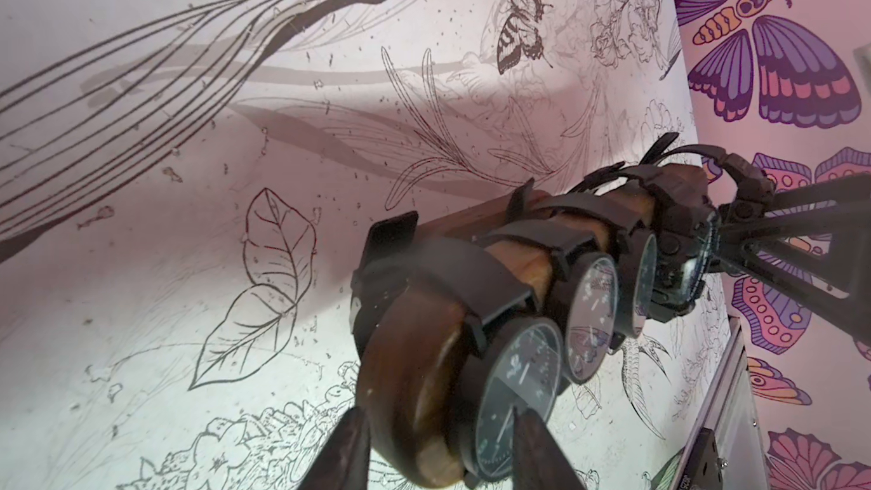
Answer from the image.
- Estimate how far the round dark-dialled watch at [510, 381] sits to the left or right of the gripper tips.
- 16 mm right.
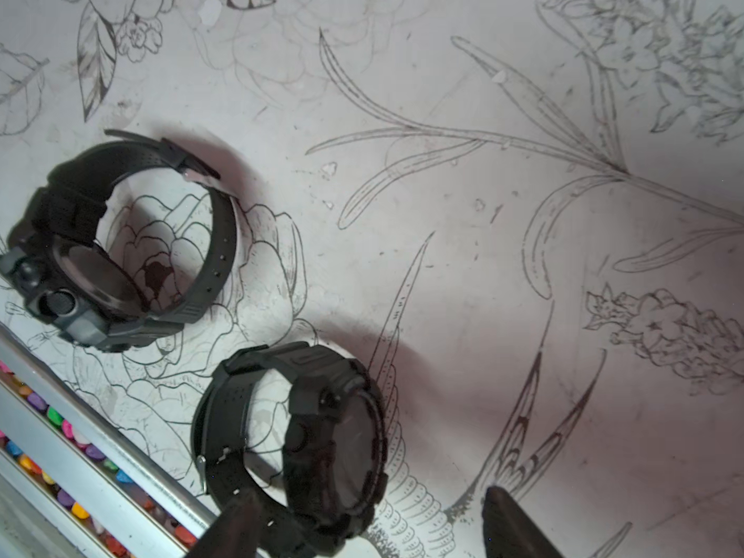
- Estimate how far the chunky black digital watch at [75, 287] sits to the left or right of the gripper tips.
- 106 mm left.
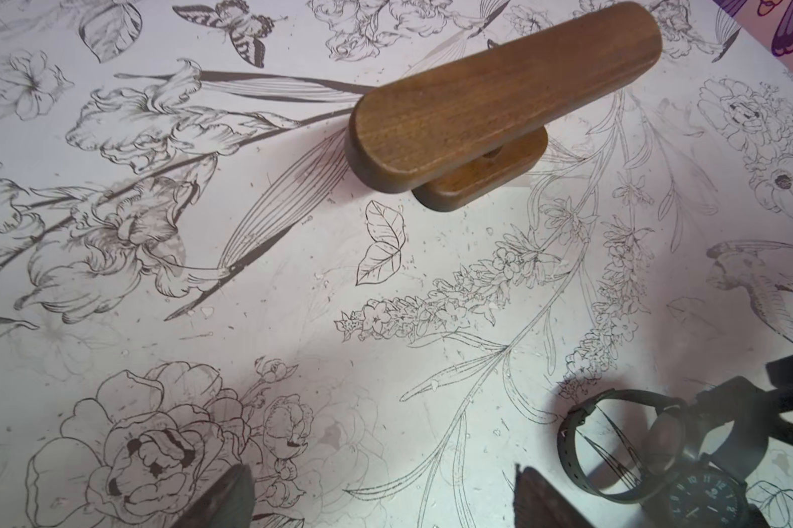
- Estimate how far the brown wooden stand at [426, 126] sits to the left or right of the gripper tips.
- 21 mm right.
